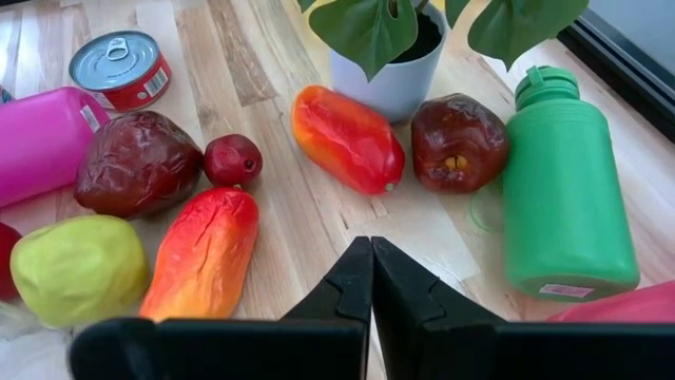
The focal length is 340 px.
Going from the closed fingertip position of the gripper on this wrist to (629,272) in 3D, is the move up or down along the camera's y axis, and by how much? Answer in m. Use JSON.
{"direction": "down", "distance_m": 0.028}

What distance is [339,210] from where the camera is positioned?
0.288 meters

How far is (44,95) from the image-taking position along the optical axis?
0.886 feet

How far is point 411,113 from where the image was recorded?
1.016ft

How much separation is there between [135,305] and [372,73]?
0.221 metres

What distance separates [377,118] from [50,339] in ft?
0.946

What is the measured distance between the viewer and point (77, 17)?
16.79 inches

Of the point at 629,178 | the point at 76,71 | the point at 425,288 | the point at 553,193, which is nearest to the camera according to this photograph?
the point at 425,288

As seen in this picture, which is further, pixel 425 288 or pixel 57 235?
pixel 57 235

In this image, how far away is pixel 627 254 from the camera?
20.1 cm

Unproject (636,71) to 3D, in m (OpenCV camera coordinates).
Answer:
(0.296, -0.119, 0.337)

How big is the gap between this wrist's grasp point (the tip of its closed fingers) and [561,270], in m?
0.160

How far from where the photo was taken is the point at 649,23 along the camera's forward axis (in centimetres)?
37.2

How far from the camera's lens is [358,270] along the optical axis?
0.260ft

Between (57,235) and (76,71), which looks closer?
(57,235)

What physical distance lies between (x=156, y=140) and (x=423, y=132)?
7.72 inches

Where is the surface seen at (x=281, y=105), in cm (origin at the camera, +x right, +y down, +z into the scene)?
(-5.7, -8.7, 34.7)

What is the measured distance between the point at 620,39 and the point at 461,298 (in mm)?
440

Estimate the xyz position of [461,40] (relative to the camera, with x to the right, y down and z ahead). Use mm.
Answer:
(142, -173, 391)

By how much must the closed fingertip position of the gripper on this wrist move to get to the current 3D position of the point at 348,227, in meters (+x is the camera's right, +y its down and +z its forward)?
(-0.002, 0.011, 0.171)

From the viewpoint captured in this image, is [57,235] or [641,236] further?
[641,236]

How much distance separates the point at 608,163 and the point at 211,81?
35.9cm

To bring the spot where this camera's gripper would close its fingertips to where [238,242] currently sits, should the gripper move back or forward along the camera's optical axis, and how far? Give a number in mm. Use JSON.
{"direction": "forward", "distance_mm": 128}

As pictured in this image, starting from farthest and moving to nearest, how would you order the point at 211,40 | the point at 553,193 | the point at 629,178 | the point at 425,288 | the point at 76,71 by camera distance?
the point at 211,40
the point at 76,71
the point at 629,178
the point at 553,193
the point at 425,288

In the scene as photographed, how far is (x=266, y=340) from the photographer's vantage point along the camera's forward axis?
0.114ft

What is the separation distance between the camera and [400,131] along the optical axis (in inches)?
12.68

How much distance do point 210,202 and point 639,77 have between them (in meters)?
0.413
